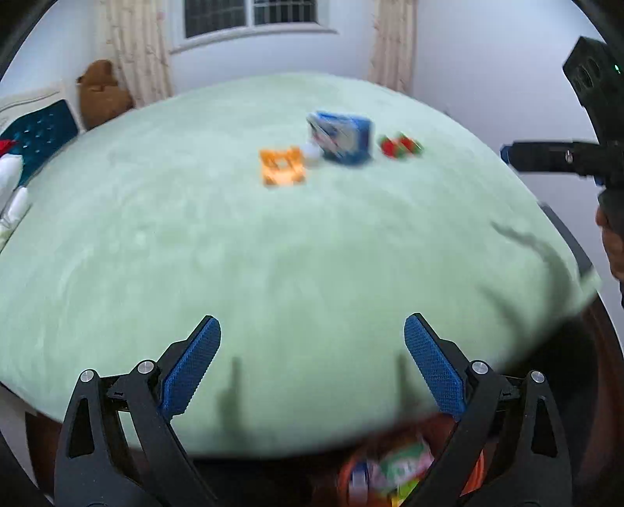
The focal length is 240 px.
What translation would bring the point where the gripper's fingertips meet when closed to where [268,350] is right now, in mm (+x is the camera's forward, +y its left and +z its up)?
(8, 26, -23)

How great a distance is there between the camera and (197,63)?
56.10 inches

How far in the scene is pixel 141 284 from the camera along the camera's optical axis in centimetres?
17.2

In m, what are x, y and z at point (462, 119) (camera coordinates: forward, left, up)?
(1.389, -1.165, 1.053)

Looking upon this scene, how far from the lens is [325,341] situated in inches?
5.54

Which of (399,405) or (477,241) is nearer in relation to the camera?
(399,405)

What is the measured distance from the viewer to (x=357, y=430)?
0.114 m

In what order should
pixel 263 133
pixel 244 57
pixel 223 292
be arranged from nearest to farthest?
pixel 223 292
pixel 263 133
pixel 244 57

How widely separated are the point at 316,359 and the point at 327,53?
7.861ft

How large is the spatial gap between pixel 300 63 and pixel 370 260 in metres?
2.253

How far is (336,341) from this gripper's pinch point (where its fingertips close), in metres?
0.025

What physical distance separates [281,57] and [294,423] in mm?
2349

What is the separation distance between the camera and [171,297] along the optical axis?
6.41 inches

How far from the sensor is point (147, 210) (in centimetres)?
24.2

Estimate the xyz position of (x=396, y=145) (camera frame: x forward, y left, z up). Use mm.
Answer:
(294, -115, 150)

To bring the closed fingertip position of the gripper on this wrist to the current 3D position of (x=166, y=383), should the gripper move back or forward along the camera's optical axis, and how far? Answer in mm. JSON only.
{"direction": "back", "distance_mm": 68}

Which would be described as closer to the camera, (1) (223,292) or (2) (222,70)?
(1) (223,292)

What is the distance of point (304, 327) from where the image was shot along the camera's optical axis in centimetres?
14.6

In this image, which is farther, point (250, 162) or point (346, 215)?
point (250, 162)

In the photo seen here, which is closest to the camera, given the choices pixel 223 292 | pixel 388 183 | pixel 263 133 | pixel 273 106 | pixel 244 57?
pixel 223 292

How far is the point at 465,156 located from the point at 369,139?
0.589ft

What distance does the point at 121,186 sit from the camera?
1.018 feet

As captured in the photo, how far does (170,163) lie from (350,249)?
0.334 m

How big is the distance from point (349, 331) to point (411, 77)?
2.704 m

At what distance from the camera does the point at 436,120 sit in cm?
44.6

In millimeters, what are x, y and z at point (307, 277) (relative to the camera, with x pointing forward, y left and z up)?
(170, 3, -16)

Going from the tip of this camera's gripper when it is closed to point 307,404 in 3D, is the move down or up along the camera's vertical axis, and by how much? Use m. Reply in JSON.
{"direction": "down", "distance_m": 0.052}
